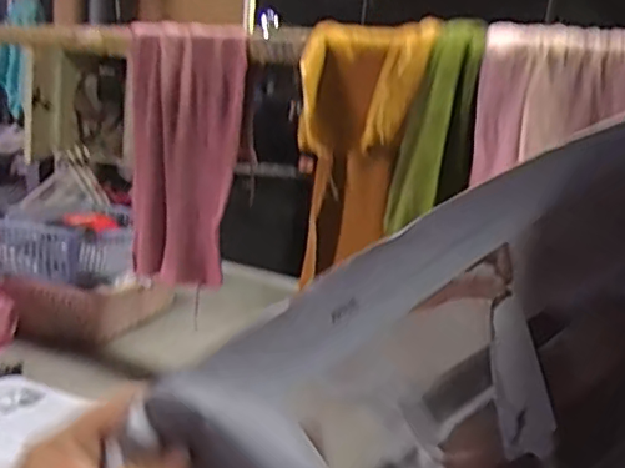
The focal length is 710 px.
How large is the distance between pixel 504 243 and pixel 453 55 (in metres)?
0.419

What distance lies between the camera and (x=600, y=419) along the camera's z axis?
33.6 cm

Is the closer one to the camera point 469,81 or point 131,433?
point 131,433

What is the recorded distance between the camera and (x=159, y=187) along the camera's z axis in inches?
40.48

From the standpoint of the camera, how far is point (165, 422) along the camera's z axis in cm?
31.9

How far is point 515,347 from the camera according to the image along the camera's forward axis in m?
0.343

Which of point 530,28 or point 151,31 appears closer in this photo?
point 530,28

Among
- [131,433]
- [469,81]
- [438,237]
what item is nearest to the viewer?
[131,433]

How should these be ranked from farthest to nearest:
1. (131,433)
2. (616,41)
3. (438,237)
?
(616,41)
(438,237)
(131,433)

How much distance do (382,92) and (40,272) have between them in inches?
29.33

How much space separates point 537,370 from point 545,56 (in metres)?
0.429

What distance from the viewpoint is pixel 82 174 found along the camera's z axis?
71.06 inches

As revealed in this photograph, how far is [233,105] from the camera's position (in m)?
0.932

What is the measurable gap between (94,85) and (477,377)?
264.6 cm

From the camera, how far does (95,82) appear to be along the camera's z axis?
2.746 metres

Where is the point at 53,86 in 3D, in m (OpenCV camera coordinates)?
(-0.927, -0.526, 2.586)

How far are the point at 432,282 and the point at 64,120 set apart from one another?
2.646 meters

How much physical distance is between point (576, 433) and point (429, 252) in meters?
0.111

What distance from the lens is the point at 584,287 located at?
35.1 cm

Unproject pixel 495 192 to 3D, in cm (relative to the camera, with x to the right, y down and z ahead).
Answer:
(9.1, -2.0, 34.8)

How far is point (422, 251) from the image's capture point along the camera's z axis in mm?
344

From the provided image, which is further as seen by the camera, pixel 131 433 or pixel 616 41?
pixel 616 41

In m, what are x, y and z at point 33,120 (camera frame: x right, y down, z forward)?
(-1.010, -0.410, 2.612)
